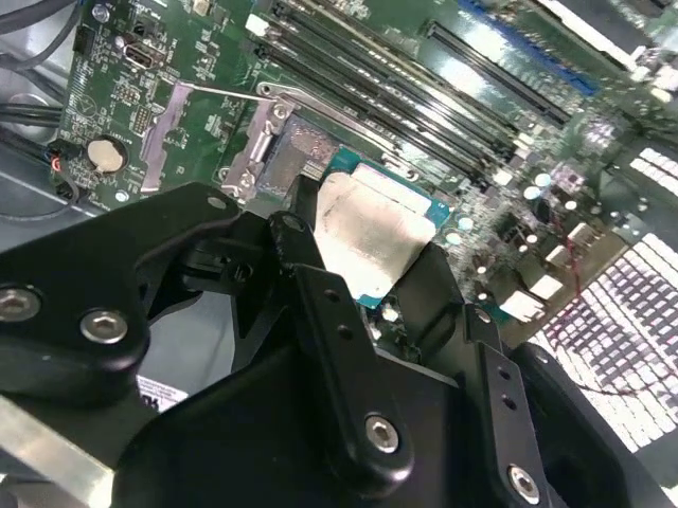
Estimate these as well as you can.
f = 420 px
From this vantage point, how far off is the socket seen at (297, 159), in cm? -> 24.3 cm.
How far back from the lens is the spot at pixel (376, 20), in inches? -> 8.2 in.
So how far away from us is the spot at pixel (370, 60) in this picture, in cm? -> 21.5 cm.
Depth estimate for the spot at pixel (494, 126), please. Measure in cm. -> 23.1 cm.
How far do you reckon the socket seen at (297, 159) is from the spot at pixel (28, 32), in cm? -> 16.2 cm.
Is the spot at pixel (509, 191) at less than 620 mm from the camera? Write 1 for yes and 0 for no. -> 1
